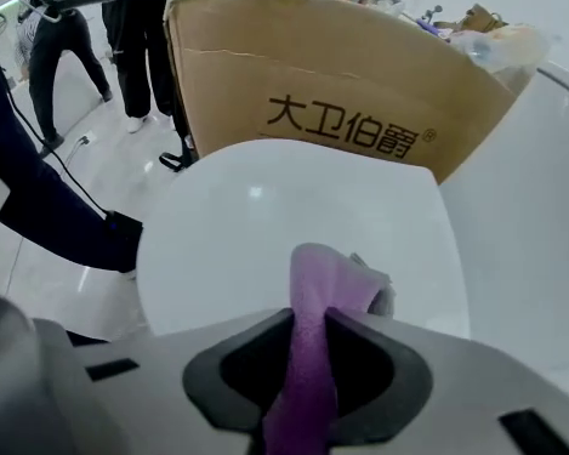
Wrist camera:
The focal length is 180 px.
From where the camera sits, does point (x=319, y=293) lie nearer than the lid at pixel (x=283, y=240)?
Yes.

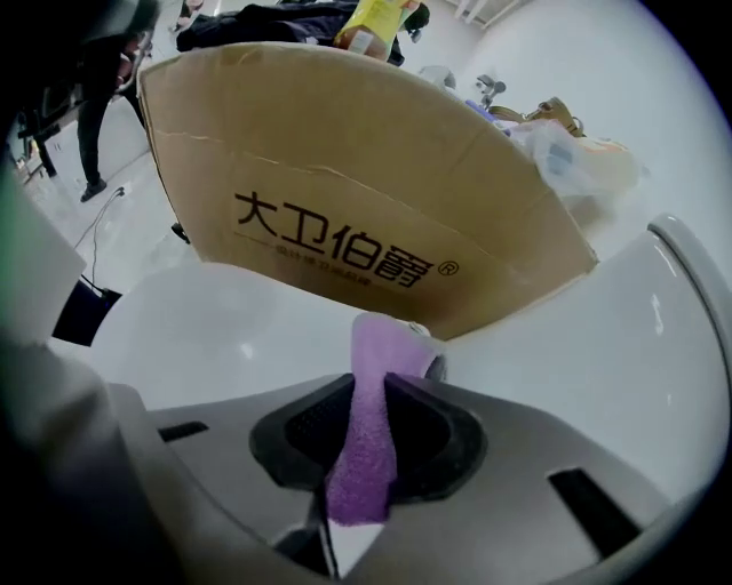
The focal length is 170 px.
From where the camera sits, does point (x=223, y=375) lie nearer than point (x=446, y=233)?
Yes.

